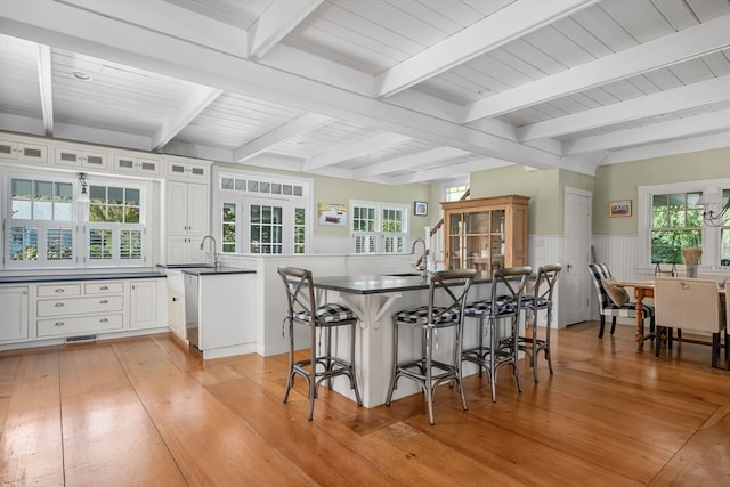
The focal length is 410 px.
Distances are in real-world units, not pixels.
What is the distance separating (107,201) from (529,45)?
5186 mm

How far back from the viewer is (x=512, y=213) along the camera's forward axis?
18.6ft

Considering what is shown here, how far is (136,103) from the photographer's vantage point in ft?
13.8

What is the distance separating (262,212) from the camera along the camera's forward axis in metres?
6.53

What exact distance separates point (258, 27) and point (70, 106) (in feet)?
10.00

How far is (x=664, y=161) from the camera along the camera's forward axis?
18.3 feet

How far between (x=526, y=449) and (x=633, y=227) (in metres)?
4.87

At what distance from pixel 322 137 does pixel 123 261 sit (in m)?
3.10

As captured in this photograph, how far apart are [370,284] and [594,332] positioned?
13.2ft

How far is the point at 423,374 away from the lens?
3.03m

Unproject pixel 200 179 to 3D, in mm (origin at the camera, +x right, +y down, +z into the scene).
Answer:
(-2284, -885, 5617)

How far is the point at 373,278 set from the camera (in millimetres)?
3447

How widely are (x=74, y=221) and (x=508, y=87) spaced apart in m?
5.21

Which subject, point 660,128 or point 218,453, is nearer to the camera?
point 218,453

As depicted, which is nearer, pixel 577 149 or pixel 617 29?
pixel 617 29

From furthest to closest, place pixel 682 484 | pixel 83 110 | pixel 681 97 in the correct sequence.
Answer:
pixel 83 110 → pixel 681 97 → pixel 682 484

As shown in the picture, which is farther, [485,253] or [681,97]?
[485,253]

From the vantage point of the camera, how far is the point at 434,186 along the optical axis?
8.70 m

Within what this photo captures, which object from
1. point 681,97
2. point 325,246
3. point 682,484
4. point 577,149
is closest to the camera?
point 682,484

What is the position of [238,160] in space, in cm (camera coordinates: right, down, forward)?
(-188, -124, 605)

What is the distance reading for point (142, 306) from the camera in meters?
4.98

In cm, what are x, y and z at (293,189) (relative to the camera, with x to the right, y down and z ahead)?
(-121, -91, 691)

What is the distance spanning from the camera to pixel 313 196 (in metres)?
7.08
